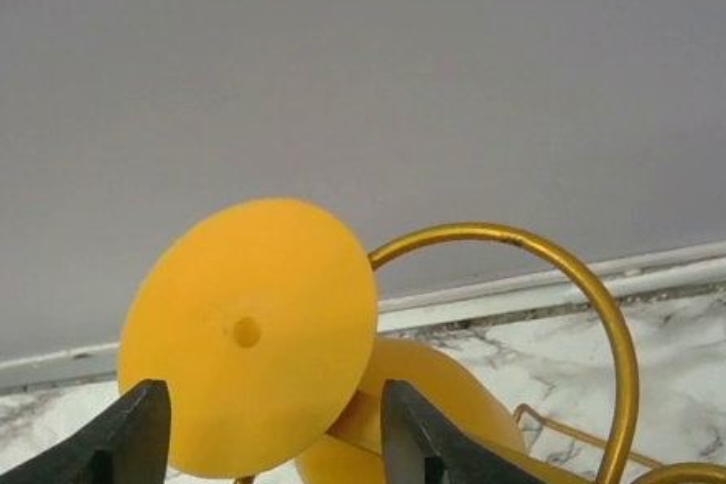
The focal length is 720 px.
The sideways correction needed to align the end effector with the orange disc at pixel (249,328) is 0.009 metres left.
